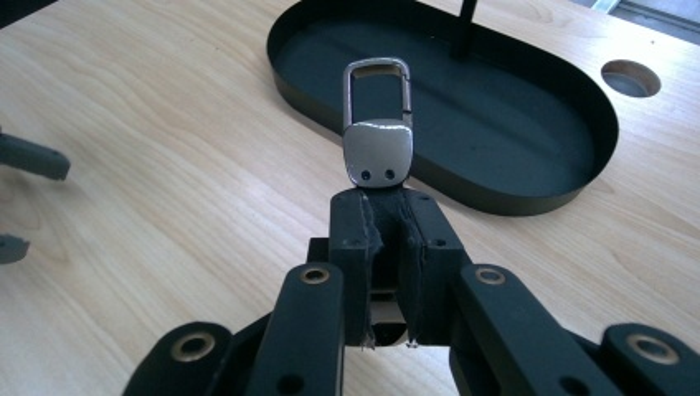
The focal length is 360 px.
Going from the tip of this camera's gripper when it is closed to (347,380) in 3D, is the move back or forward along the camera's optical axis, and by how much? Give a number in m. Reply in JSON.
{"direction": "forward", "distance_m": 0.094}

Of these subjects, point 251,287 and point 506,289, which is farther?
point 251,287

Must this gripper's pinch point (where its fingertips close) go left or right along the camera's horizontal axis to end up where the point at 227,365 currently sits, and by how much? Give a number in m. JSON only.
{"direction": "left", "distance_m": 0.028}

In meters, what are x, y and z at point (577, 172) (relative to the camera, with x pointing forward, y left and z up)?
(0.273, -0.174, 0.019)

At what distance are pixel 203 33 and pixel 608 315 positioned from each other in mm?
423

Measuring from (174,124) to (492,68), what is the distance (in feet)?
0.952

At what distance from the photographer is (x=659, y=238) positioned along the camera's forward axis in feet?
0.810

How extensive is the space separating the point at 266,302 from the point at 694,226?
0.300 metres

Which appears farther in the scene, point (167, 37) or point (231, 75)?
point (167, 37)

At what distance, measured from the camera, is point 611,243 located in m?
0.246

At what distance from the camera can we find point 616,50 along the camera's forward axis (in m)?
0.346

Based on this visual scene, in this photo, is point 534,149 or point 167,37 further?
point 167,37

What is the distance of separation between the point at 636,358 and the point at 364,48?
1.125ft

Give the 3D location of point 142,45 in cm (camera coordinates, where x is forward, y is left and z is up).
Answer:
(36.3, 21.0, 15.5)

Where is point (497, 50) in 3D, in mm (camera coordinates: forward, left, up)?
(323, -134, 133)

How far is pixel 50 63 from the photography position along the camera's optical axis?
0.352 metres

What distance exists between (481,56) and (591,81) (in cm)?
9.7

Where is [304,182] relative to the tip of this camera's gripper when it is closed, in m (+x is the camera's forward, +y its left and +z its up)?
(0.163, 0.043, 0.018)

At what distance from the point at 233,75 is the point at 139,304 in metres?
0.214

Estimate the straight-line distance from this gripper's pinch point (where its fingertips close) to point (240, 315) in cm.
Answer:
15.4

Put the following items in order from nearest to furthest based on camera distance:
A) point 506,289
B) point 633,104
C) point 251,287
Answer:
point 506,289 → point 251,287 → point 633,104

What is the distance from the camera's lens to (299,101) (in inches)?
11.75

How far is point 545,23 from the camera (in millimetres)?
368

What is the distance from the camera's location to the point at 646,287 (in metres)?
0.230

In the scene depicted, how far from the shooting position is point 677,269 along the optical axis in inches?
9.29

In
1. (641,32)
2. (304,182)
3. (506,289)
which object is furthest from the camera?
(641,32)

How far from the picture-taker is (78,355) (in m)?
0.216
